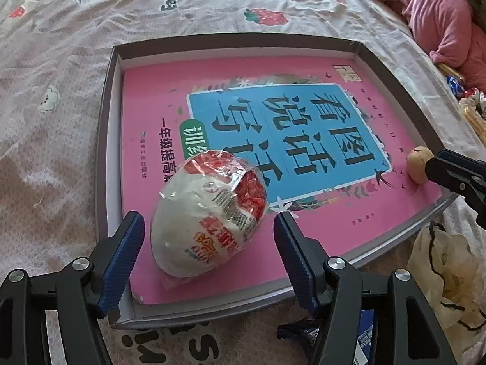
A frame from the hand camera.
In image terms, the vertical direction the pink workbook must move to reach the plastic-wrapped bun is down.
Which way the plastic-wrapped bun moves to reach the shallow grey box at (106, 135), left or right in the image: left.
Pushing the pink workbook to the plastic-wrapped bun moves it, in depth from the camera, closer
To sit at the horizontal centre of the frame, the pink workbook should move right.
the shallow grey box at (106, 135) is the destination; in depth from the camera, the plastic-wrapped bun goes farther
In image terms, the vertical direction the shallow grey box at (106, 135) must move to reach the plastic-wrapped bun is down.
